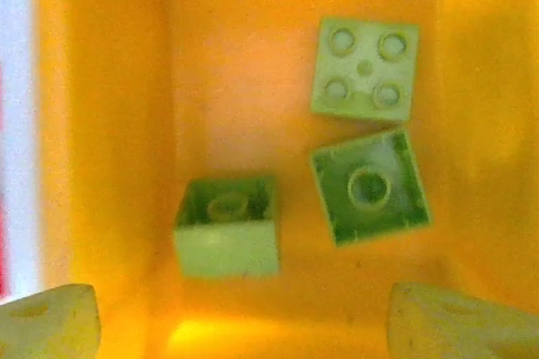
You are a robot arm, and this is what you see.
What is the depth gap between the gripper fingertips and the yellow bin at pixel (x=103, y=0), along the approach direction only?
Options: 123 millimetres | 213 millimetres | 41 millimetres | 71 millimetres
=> 71 millimetres
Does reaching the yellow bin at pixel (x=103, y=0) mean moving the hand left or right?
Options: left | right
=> left
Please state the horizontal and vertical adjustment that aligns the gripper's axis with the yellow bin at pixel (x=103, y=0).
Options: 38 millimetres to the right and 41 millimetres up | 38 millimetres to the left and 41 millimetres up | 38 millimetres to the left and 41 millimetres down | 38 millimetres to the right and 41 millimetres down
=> 38 millimetres to the left and 41 millimetres up
